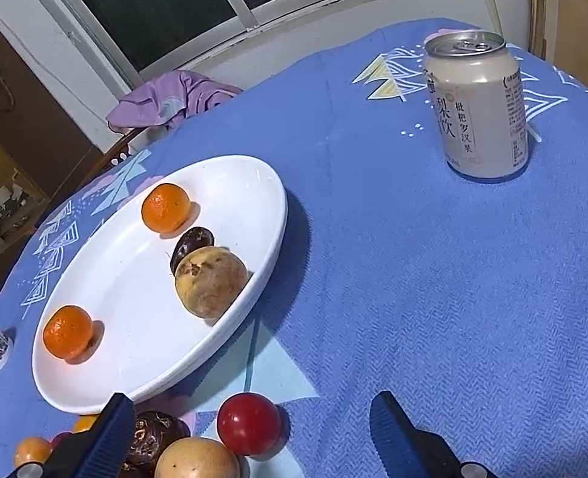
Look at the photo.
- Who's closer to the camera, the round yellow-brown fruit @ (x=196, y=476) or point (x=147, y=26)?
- the round yellow-brown fruit @ (x=196, y=476)
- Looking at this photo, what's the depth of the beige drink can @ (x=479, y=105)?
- 19.3 cm
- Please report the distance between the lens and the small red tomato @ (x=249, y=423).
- 15.1 cm
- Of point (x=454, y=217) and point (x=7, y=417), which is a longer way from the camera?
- point (x=7, y=417)
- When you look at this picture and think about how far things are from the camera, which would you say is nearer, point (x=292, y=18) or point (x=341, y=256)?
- point (x=341, y=256)
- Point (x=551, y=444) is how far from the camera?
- 10.8 cm
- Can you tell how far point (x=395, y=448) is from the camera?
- 8.5 cm
